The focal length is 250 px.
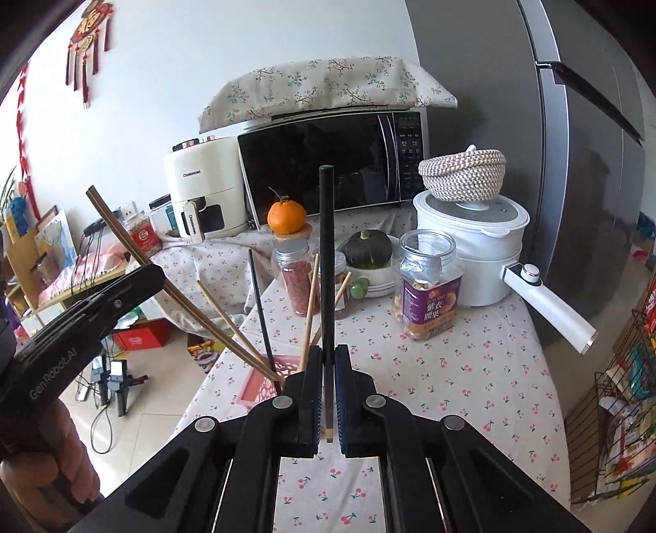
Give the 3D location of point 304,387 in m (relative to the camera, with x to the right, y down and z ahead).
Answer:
(-0.009, 0.036, 0.088)

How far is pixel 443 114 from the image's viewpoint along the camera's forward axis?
0.61 meters

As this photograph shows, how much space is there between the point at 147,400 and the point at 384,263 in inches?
36.73

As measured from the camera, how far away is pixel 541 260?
42.3 cm

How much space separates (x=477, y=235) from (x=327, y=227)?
0.34 m

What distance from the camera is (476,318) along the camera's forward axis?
417 millimetres

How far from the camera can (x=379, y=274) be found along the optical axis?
461mm

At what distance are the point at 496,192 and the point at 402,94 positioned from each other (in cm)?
31.0

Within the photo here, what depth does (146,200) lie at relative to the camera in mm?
786

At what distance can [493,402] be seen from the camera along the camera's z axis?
28.0 centimetres

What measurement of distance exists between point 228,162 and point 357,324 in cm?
53.6

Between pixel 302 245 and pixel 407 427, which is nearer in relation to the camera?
pixel 407 427

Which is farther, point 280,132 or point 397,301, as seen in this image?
point 280,132

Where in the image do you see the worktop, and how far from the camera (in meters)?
(471,389), 0.309 meters

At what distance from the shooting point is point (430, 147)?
76.0 centimetres

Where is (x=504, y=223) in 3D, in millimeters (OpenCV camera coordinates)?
(281, -104, 326)

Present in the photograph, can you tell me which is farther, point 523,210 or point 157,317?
point 157,317

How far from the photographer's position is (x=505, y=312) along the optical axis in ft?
1.34
